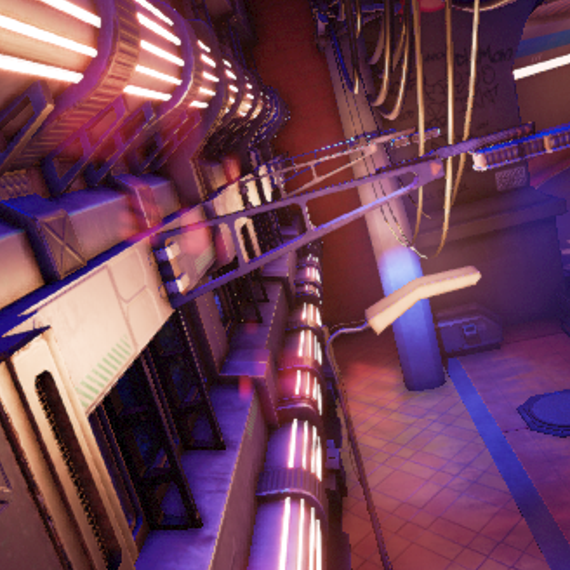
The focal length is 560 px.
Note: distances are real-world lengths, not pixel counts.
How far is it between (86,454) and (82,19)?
2033 mm

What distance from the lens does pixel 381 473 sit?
13.6 m

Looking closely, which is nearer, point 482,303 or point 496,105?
point 496,105

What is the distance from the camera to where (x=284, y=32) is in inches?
793

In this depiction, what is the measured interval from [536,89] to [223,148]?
4600cm

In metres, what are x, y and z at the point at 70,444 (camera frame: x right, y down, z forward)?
(-0.78, 0.57, 1.94)

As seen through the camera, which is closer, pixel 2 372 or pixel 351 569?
pixel 2 372

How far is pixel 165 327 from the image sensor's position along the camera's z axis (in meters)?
6.29

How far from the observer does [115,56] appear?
2905 mm

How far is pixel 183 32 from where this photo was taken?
4.55 meters

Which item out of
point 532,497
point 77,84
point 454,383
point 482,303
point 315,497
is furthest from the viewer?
point 482,303

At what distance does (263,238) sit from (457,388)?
7.45 m

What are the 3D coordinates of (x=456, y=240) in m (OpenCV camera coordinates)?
(5.64, -1.47, 19.22)

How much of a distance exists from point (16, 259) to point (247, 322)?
6.27m

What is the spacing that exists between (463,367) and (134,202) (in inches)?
589

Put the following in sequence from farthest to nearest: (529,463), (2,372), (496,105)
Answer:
(496,105), (529,463), (2,372)

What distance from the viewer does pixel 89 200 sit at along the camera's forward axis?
4223 millimetres

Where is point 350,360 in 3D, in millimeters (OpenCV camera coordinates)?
(2288, 2773, 20484)

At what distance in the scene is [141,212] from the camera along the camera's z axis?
16.3 feet

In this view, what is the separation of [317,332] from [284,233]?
6621 mm

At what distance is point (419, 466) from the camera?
44.2 ft

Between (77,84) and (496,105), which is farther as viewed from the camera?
(496,105)

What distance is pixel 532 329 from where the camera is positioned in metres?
19.2
